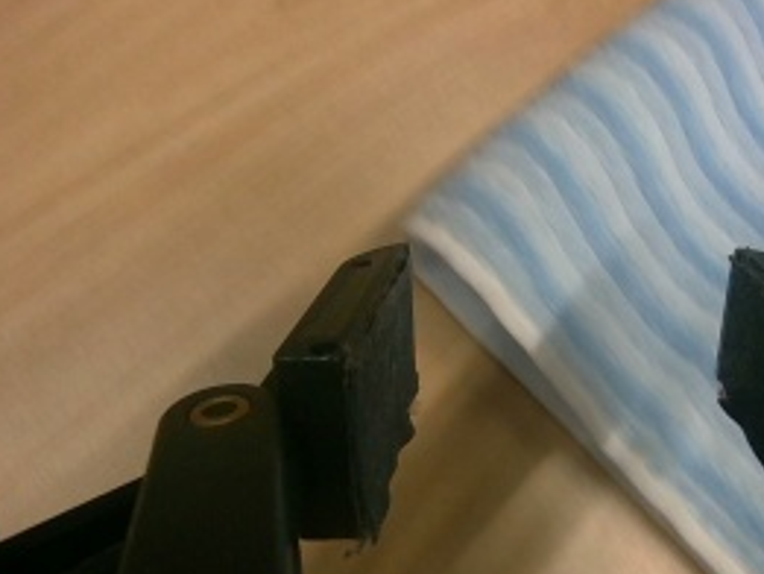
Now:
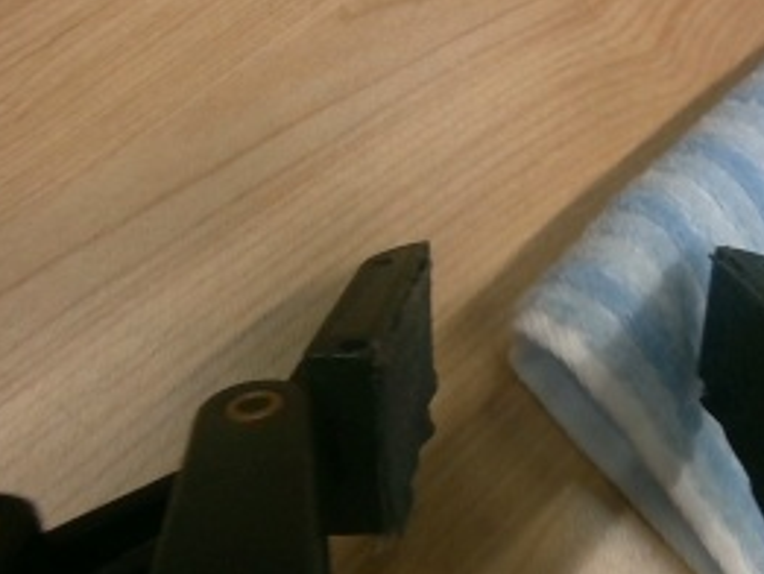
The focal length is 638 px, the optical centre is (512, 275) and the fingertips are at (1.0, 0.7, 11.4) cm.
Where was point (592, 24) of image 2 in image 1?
[493, 0]
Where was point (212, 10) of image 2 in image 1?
[170, 4]
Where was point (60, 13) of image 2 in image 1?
[46, 12]
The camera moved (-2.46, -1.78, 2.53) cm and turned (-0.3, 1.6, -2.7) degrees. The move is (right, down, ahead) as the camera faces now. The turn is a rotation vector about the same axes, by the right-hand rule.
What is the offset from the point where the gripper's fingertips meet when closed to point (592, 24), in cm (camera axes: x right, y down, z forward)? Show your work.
Match in image 1: (493, 0)
Lens distortion: small
Corrected for the turn = (493, 0) rotated by (0.3, -1.6, 2.7) degrees = (488, -5)
Disparity in x = 488 - 592 = -104 px
Pixels from centre = 488 - 512 = -24 px
Depth = (focal length * move right - pixels from centre * move ahead) / disparity = (638 * (-2.46) - (-24) * 2.53) / (-104) = (-1569.48 - (-60.72)) / (-104) = -1508.76 / (-104) = 14.5 cm
Right of the camera = (x - centre x) * depth / focal length = (592 - 512) * 14.5 / 638 = 1.8 cm
Down from the camera = (y - centre y) * depth / focal length = (24 - 275) * 14.5 / 638 = -5.7 cm
Offset = (right, down, depth) - fingertips = (1.8, -5.7, 14.5) - (1.0, 0.7, 11.4) = (0.8, -6.4, 3.1) cm
Between the fingers? no
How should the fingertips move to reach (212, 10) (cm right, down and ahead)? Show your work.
Match in image 1: (170, 4)
Lens distortion: small
Corrected for the turn = (170, 4) rotated by (0.3, -1.6, 2.7) degrees = (159, -21)
Disparity in x = 159 - 212 = -53 px
Pixels from centre = 159 - 512 = -353 px
Depth = (focal length * move right - pixels from centre * move ahead) / disparity = (638 * (-2.46) - (-353) * 2.53) / (-53) = (-1569.48 - (-893.09)) / (-53) = -676.39 / (-53) = 12.8 cm
Right of the camera = (x - centre x) * depth / focal length = (212 - 512) * 12.8 / 638 = -6.0 cm
Down from the camera = (y - centre y) * depth / focal length = (10 - 275) * 12.8 / 638 = -5.3 cm
Offset = (right, down, depth) - fingertips = (-6.0, -5.3, 12.8) - (1.0, 0.7, 11.4) = (-7.0, -6.0, 1.4) cm
Between the fingers? no
